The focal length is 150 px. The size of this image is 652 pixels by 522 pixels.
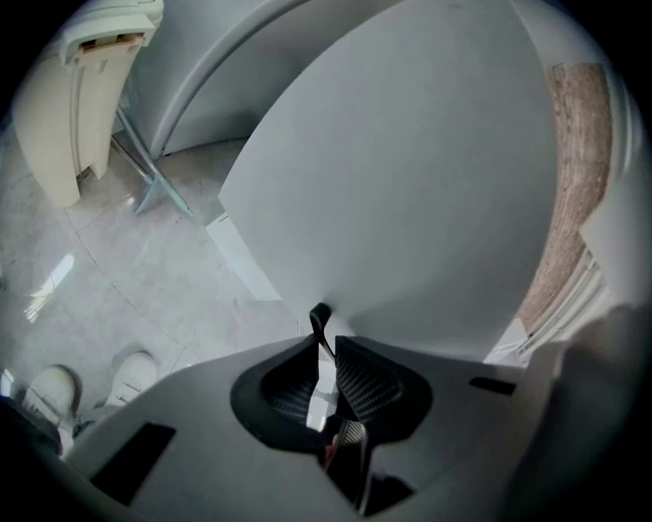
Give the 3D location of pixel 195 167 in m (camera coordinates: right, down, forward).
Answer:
(-0.447, -0.315, 0.382)

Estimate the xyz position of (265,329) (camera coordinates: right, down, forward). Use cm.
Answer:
(-24.7, 28.6, 57.0)

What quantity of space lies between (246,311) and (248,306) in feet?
0.067

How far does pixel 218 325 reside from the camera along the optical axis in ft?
1.329

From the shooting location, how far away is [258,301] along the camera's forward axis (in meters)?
0.567

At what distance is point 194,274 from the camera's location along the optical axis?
368 mm

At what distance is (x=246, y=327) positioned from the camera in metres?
0.492

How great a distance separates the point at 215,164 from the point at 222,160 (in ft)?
0.152

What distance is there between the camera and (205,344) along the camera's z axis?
0.352m

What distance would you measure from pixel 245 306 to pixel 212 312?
125 millimetres

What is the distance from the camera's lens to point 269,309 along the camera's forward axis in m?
0.612

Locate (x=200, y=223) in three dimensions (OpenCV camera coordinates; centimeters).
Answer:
(-39.9, -11.4, 40.1)

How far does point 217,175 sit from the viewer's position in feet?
1.525

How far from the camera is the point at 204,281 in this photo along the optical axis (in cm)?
39.2

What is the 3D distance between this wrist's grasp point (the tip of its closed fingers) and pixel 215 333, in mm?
481

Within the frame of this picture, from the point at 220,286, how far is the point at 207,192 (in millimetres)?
329

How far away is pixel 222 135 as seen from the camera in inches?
16.88

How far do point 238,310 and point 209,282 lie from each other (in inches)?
5.61

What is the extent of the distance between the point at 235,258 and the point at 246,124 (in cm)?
55.0
